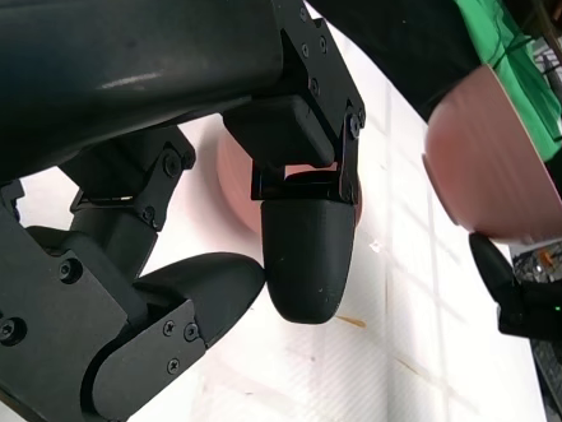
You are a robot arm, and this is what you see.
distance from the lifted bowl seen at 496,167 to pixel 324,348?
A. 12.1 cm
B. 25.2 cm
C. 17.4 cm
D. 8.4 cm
C

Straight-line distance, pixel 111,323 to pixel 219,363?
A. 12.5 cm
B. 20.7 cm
B

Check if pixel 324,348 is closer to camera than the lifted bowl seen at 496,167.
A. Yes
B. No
B

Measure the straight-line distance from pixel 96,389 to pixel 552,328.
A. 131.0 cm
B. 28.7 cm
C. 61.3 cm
B

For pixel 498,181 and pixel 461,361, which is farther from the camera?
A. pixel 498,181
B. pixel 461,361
B

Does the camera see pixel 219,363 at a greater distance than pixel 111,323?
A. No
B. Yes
B

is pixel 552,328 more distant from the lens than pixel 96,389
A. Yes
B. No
A

